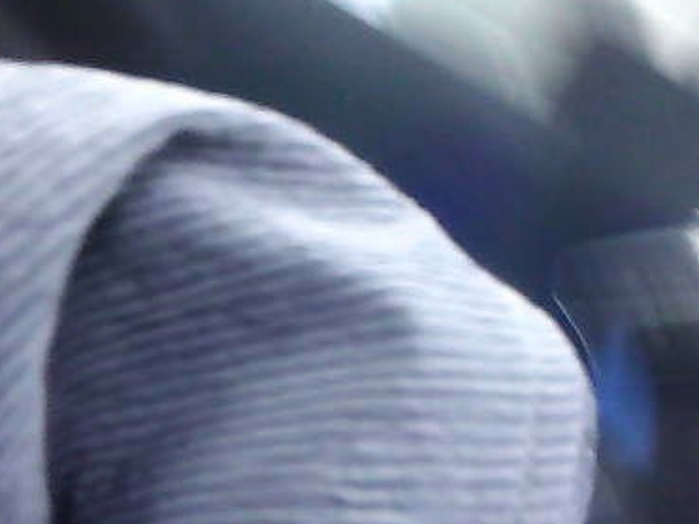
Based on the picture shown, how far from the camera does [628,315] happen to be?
0.339 metres

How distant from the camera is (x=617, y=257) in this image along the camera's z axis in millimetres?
345

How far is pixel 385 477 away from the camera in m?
0.086

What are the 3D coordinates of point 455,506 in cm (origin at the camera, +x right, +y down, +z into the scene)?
(1.1, 2.5, 8.8)

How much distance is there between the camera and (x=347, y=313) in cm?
9.0

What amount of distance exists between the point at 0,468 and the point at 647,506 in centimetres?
26.4

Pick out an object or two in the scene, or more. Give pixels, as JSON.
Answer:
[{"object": "gray clothes", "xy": [172, 434]}]

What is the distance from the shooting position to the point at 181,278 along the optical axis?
90mm

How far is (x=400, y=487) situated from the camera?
86 mm

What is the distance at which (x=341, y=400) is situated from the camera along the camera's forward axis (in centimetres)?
8.7

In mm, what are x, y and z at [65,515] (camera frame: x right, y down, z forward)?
(-31, 27, 91)

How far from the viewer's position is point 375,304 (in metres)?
0.091
